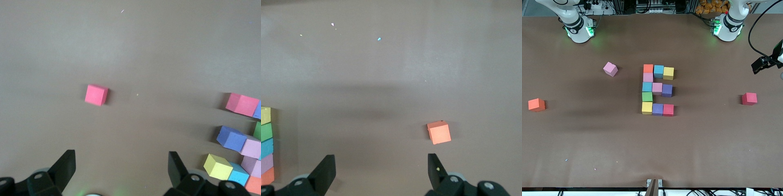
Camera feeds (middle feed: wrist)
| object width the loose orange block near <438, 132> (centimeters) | 6.8 |
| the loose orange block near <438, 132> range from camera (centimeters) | 53.0 |
